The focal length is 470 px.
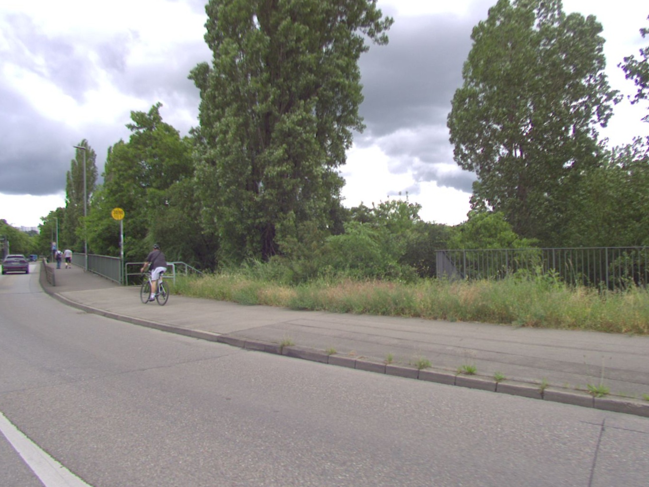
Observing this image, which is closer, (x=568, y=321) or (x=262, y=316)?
(x=568, y=321)

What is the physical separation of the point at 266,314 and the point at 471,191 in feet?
102

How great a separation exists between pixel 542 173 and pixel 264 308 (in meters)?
23.9

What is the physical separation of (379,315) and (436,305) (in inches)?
48.9

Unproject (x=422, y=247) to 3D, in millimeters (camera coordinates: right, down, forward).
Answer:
(4109, 162, 19654)

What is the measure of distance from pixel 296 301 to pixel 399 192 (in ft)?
93.2

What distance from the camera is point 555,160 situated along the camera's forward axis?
29.1 metres

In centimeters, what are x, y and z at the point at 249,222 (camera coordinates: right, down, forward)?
(-281, -75, 1777)

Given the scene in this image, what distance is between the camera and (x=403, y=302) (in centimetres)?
1029

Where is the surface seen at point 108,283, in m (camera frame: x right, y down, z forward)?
(-10.03, 1.78, 22.14)

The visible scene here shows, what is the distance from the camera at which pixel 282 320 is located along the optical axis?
1005cm

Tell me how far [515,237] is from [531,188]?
1121 cm

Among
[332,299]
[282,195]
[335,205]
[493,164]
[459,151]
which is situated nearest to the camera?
[332,299]

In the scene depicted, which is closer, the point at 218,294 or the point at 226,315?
the point at 226,315

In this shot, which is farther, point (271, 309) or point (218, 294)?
point (218, 294)

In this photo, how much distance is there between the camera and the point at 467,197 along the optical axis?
1493 inches

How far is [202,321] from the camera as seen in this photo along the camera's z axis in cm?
1063

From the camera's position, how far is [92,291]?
18.7 metres

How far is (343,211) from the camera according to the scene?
979 inches

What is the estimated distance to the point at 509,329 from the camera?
8.24 meters

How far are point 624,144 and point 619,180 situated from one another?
3.15 metres

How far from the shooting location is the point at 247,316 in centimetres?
1099

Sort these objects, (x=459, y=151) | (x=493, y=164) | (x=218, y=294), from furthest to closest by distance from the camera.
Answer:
(x=459, y=151) > (x=493, y=164) > (x=218, y=294)
